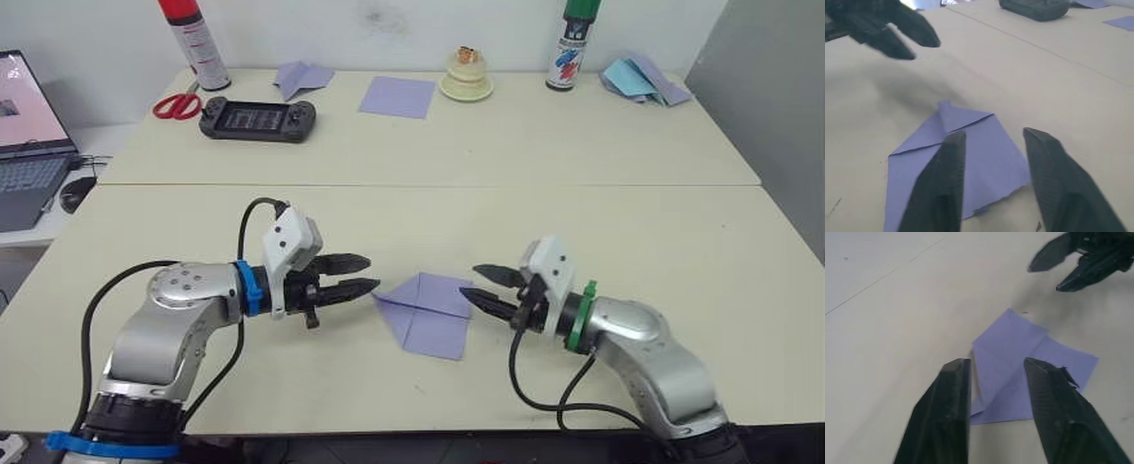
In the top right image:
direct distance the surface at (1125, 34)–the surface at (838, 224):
49 cm.
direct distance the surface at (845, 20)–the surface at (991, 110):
16 cm.
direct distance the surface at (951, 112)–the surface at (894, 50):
8 cm.
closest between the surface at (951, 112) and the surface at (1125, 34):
The surface at (951, 112).
